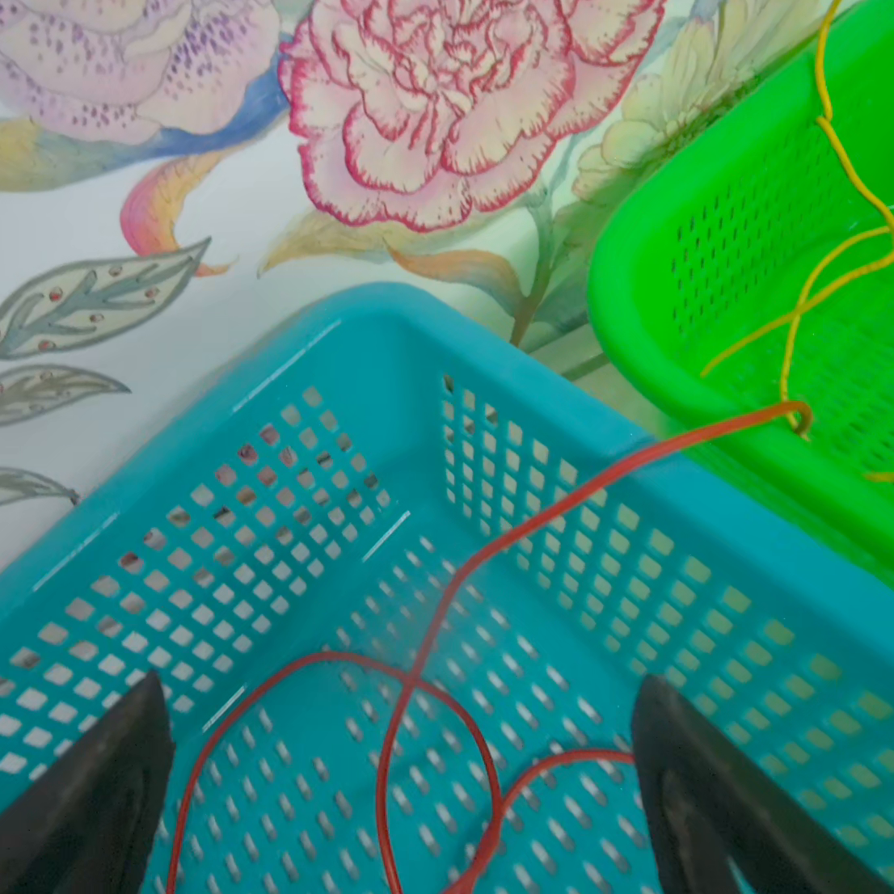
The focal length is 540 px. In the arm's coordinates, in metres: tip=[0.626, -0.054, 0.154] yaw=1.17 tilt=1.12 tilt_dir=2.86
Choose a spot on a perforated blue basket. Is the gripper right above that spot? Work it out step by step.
Perforated blue basket: at (276, 537)
Going straight down, the gripper lands at: (492, 771)
Error right in the picture ~ -0.077 m
Error up in the picture ~ 0.076 m
Picture right, in the arm's axes = (cos(yaw), sin(yaw)) = (cos(1.17), sin(1.17)) = (0.390, 0.921)
Picture up, in the arm's axes = (-sin(yaw), cos(yaw)) = (-0.921, 0.390)
Move = error right * picture right + error up * picture up = -0.077 * (0.390, 0.921) + 0.076 * (-0.921, 0.390) = (-0.100, -0.041) m
Target = tip + move = (0.626, -0.054) + (-0.100, -0.041) = (0.526, -0.095) m
Length of the move = sqrt((-0.100)**2 + (-0.041)**2) = 0.108 m
Lined up (within 0.02 m)? 0.108 >= 0.02, so no
